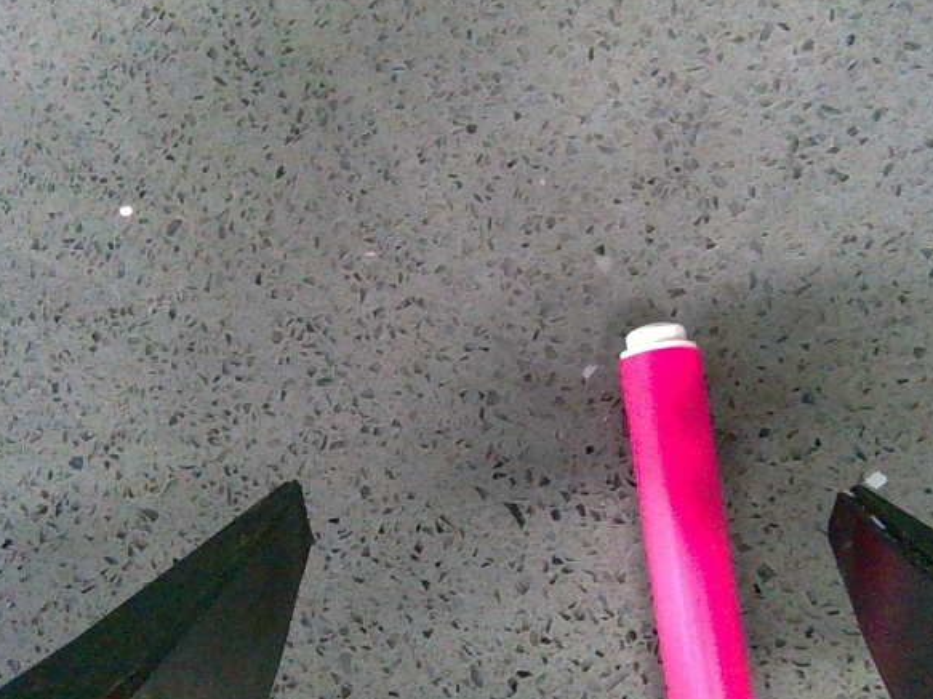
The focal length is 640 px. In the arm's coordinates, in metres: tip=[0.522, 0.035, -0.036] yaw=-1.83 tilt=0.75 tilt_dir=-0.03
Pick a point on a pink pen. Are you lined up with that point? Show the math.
Pink pen: pixel (701, 632)
Spot straight below the gripper: (572, 500)
Error right in the picture ≈ 0.024 m
Error up in the picture ≈ -0.023 m
Picture right, in the arm's axes = (cos(yaw), sin(yaw)) = (cos(-1.83), sin(-1.83)) = (-0.256, -0.967)
Picture up, in the arm's axes = (-sin(yaw), cos(yaw)) = (0.967, -0.256)
Move = error right × picture right + error up × picture up = 0.024 × (-0.256, -0.967) + (-0.023) × (0.967, -0.256) = (-0.028, -0.017) m
Goal = tip + move = (0.522, 0.035) + (-0.028, -0.017) = (0.494, 0.018) m
Length of the move = √((-0.028)² + (-0.017)²) = 0.033 m
Lined up (within 0.02 m)? 0.033 ≥ 0.02, so no
